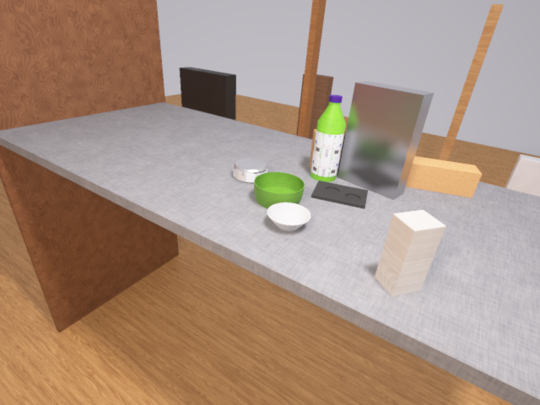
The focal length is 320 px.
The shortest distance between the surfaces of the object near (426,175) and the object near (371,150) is 1.5 centimeters.
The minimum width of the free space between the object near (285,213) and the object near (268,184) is 0.6 centimeters.
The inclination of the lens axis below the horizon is 29 degrees.
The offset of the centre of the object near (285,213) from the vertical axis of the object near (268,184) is 10.2 centimeters.
